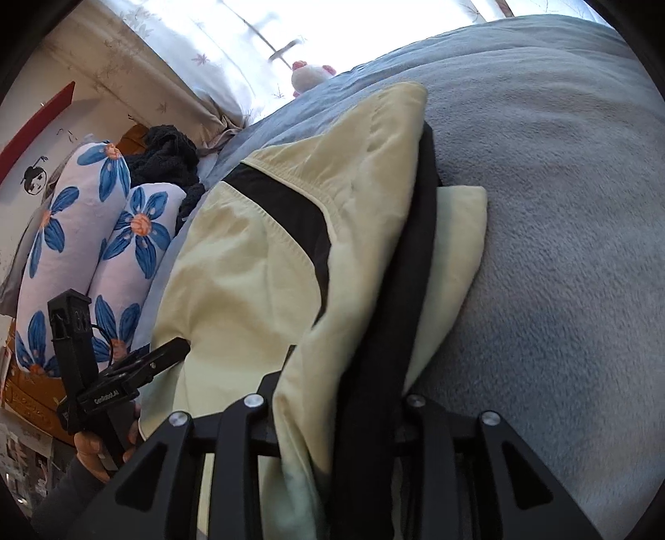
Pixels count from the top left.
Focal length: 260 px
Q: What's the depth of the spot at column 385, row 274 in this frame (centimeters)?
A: About 8.4 cm.
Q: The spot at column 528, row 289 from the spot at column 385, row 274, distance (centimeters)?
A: ~6.5 cm
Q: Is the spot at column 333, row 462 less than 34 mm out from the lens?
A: No.
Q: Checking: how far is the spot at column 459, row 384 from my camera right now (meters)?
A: 0.086 m or so.
